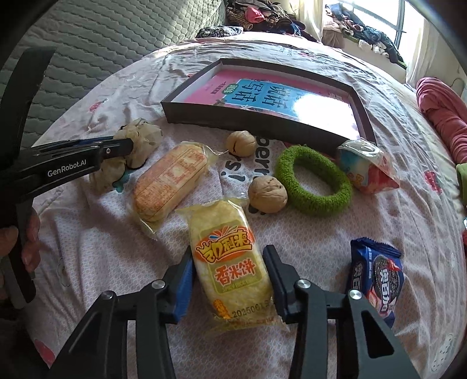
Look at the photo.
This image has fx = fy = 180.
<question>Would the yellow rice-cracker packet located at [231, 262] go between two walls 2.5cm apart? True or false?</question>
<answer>False.</answer>
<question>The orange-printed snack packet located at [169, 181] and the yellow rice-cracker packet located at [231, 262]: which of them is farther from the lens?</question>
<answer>The orange-printed snack packet.</answer>
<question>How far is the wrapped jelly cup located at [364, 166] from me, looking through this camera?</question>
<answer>13.6cm.</answer>
